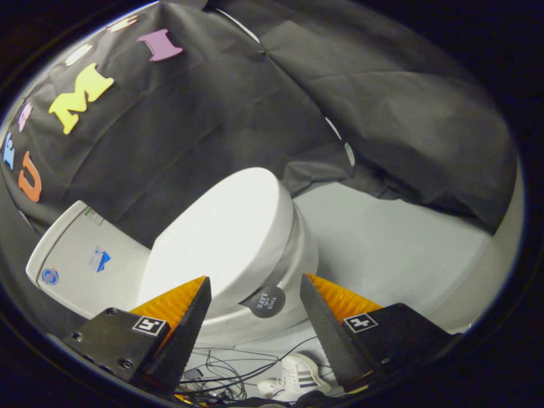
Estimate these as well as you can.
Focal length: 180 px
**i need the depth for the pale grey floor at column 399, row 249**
about 515 millimeters

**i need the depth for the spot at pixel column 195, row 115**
about 727 millimeters

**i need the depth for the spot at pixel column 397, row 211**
about 641 millimeters

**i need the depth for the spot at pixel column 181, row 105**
about 663 millimeters

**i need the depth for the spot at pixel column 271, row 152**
about 949 millimeters

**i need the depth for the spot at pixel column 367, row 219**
about 718 millimeters

